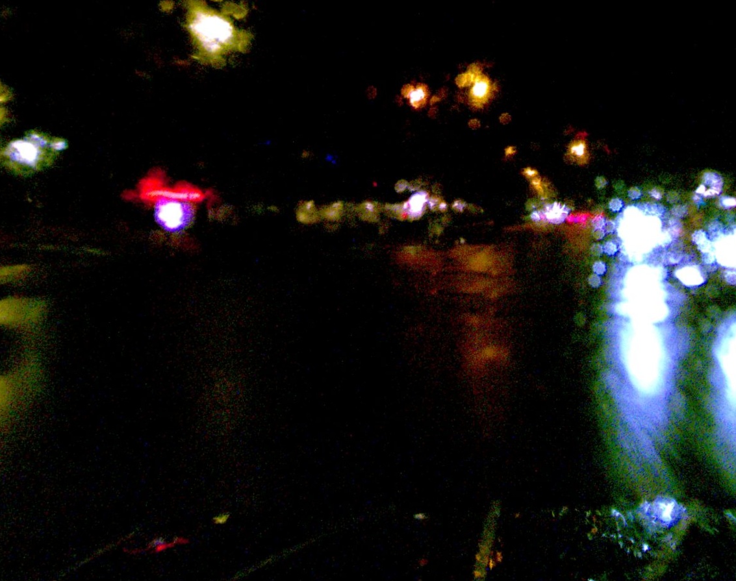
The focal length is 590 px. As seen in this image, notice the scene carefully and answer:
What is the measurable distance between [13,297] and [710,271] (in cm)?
1290

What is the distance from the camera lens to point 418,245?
28612mm

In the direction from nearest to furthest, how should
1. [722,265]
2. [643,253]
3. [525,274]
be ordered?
[722,265], [525,274], [643,253]

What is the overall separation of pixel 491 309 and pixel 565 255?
34.7 feet

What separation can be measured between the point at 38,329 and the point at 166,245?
18.2 metres

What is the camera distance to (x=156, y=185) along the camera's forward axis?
57.0 metres

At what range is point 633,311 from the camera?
775 cm

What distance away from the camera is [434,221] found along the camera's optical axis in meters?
29.7

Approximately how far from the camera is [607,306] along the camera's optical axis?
8.19 m

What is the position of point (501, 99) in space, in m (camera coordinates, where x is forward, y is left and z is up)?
(69.45, -17.41, 23.47)

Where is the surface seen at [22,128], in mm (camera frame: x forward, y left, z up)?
(60985, 29763, 15177)

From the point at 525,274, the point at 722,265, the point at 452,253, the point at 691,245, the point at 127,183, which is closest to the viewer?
the point at 722,265

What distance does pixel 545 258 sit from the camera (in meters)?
17.3

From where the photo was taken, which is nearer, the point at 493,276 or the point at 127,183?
the point at 493,276

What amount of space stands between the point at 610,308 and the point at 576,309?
49 cm

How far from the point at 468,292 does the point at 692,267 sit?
162 inches

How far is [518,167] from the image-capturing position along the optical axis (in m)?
64.3

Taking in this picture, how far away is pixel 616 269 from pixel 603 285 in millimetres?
3313

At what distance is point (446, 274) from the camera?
566 inches

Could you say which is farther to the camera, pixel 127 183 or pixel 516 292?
pixel 127 183

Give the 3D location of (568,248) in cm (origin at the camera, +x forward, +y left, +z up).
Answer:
(2200, -811, 153)

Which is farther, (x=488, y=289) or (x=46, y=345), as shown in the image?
(x=488, y=289)

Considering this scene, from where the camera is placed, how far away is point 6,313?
464 inches
